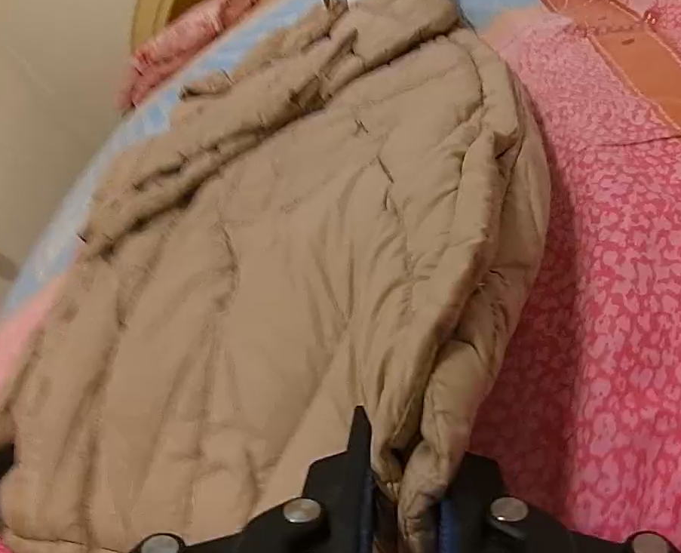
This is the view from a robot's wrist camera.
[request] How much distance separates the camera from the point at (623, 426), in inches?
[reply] Close to 4.2 in.
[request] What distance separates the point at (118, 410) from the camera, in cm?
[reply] About 23.0 cm.
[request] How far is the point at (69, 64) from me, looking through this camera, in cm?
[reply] The point at (69, 64) sits about 200.8 cm away.
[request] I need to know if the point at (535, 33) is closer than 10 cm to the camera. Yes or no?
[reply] No.
